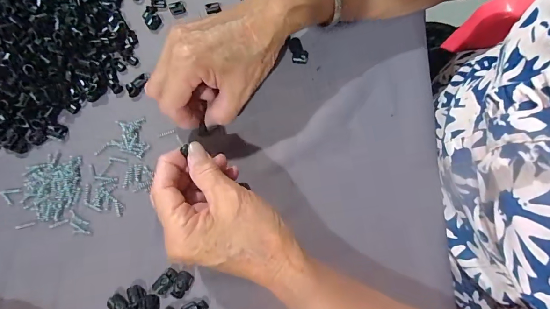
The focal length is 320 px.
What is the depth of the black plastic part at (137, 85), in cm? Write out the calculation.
Edge pixels: (127, 91), (149, 75)
True span ≈ 2.6 cm
Span in the image = √((149 - 127)² + (91 - 75)²) = 27 px
Distance from the camera = focal length × true span / span in the image = 320 × 2.6 / 27 = 30.8 cm
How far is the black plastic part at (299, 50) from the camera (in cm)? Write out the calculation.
Edge pixels: (295, 37), (303, 64)
True span ≈ 2.8 cm
Span in the image = √((303 - 295)² + (64 - 37)²) = 28 px
Distance from the camera = focal length × true span / span in the image = 320 × 2.8 / 28 = 32.0 cm
